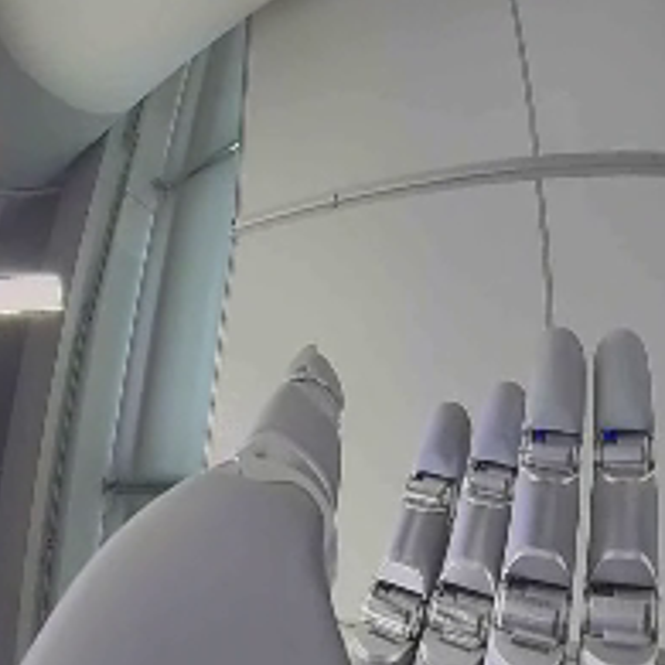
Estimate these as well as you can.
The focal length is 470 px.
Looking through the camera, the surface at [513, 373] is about 35.6 in away.
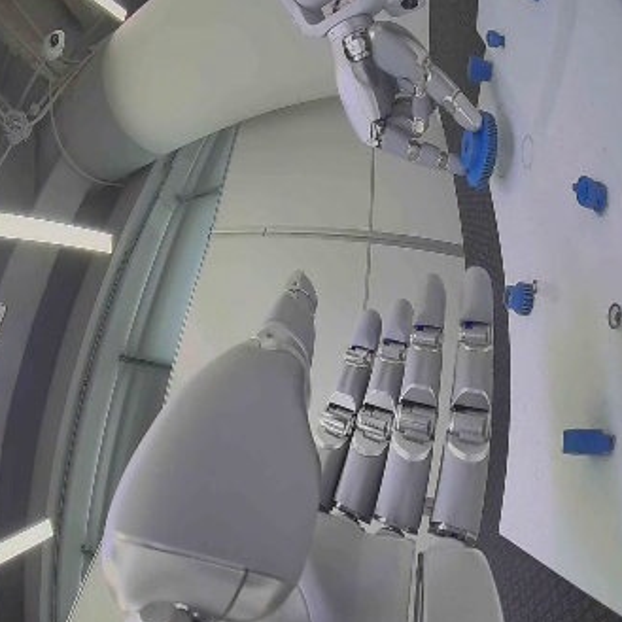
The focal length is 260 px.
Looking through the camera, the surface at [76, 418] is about 45.4 in away.
